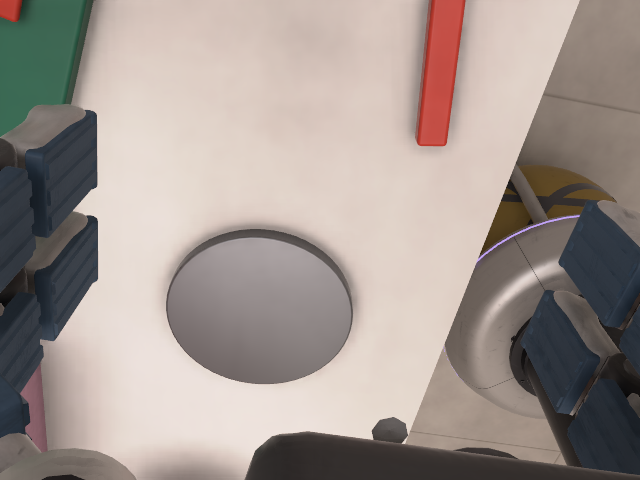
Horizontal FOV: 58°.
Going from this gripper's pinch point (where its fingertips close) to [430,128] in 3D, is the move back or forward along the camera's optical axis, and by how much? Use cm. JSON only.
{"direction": "forward", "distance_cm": 11.0}

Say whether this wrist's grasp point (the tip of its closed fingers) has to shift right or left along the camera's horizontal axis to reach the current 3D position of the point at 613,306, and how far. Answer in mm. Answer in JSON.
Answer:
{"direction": "right", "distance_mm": 62}

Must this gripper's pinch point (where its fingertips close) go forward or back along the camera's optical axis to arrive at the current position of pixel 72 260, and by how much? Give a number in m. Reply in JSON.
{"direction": "back", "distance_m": 0.018}

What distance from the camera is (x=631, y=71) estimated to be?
1.01 m

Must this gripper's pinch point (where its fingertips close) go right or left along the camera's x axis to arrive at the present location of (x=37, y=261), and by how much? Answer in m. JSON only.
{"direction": "left", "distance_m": 0.065}

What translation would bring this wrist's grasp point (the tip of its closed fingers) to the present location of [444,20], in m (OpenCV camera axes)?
(0.048, -0.090, 0.086)

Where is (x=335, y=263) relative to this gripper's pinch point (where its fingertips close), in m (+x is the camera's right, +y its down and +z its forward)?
(0.005, 0.013, 0.159)

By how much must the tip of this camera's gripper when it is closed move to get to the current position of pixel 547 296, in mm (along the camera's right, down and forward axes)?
(58, 16, 5)

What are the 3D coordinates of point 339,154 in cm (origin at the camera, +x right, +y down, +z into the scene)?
(0.9, -4.1, 27.7)

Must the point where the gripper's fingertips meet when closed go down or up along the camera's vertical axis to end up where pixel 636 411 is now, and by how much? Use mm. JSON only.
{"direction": "down", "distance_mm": 36}

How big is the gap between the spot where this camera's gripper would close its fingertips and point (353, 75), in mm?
131

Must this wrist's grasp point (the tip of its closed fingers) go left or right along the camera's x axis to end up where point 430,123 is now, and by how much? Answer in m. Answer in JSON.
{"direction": "right", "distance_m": 0.047}

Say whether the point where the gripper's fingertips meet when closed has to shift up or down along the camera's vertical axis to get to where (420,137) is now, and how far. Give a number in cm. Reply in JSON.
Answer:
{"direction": "up", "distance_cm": 4.7}

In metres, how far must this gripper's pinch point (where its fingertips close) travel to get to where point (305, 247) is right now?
0.15

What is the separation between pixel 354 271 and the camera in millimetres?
312

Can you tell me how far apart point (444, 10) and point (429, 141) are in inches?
2.22

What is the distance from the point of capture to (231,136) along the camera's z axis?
27.2cm

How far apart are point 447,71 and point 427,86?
10mm

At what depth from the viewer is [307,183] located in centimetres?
28.5
